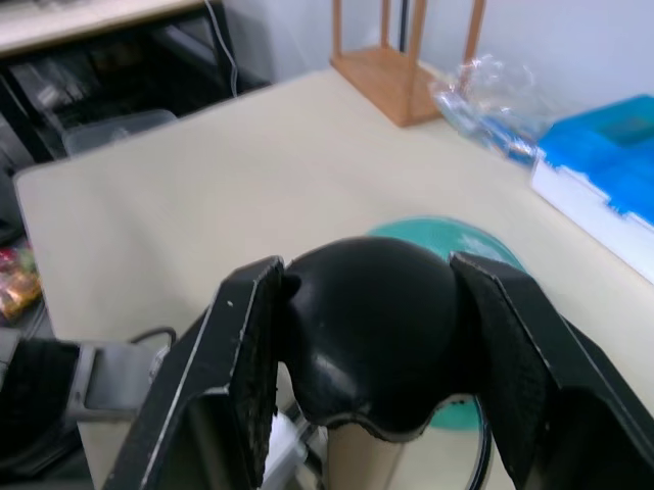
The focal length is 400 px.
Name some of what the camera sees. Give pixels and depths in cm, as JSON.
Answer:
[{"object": "black handle", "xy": [368, 336], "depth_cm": 7.3}]

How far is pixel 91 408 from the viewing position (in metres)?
0.286

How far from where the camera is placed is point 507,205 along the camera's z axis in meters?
0.531

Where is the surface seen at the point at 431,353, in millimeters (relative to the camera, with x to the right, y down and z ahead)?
(19, 21, 73)

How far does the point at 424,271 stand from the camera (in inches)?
3.32

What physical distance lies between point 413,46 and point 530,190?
0.921 ft

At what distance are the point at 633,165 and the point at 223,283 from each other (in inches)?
20.98

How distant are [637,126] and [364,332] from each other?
590 millimetres

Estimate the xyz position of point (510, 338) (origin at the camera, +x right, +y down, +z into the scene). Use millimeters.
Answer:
(30, 16, 66)

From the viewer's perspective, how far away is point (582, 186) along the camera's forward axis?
1.542ft

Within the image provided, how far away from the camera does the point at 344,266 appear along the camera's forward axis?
8.5 centimetres

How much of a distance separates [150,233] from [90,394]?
0.942 feet

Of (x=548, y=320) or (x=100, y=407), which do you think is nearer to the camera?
(x=548, y=320)

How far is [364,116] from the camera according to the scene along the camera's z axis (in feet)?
2.324

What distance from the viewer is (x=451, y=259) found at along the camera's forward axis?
96mm

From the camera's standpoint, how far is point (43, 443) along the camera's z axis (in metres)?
0.287

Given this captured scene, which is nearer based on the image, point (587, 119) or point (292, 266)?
point (292, 266)

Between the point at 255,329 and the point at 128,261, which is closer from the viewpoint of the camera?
the point at 255,329
